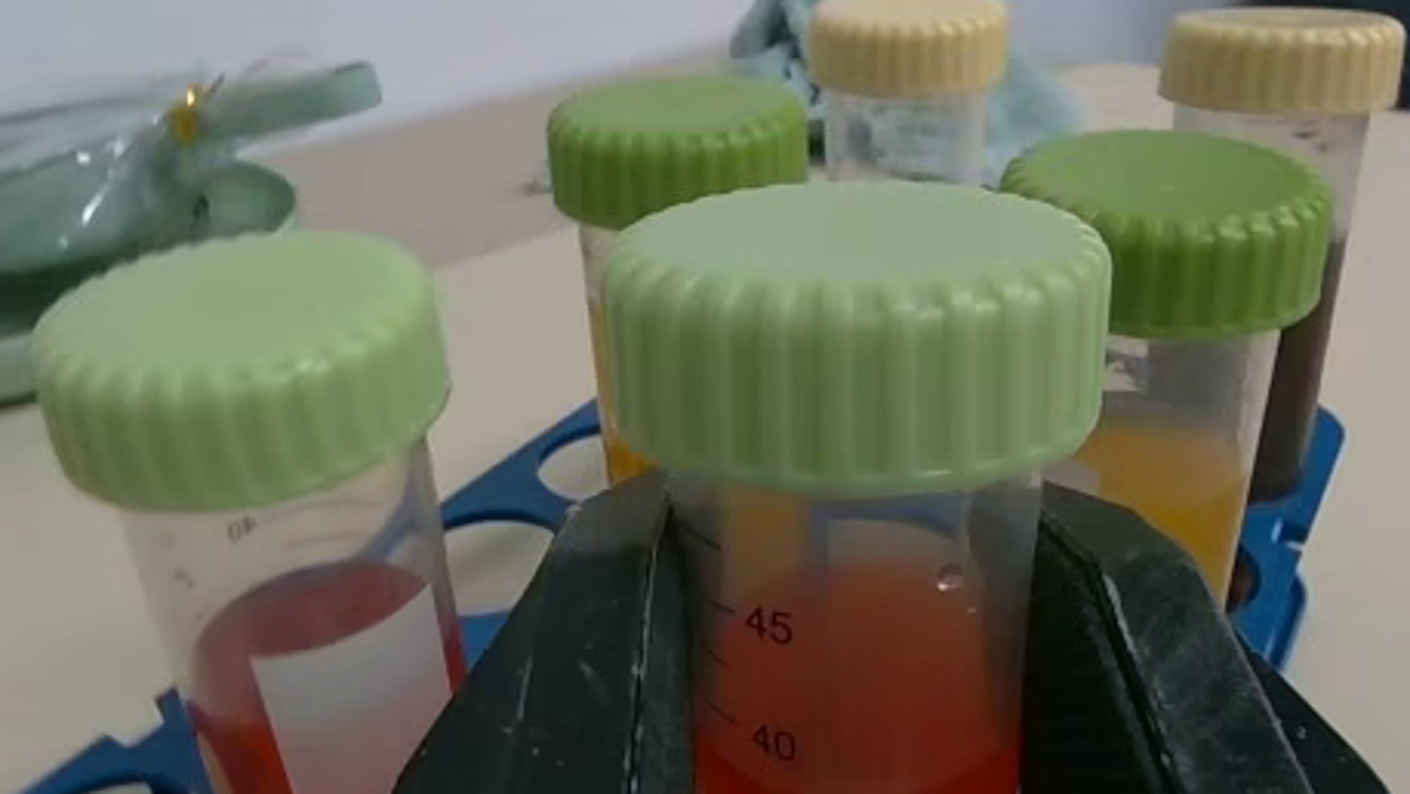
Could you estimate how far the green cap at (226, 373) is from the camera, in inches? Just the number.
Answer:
3.9
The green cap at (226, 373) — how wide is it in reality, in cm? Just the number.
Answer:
3.5
